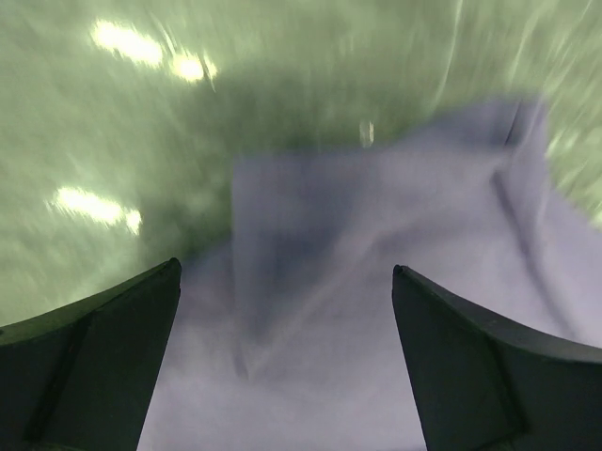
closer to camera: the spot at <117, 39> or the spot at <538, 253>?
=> The spot at <117, 39>.
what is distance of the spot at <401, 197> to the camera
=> 172 mm.
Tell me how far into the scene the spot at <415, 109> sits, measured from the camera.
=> 160 mm.
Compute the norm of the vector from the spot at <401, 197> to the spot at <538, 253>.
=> 89 mm.
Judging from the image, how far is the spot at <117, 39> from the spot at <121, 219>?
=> 69 mm.
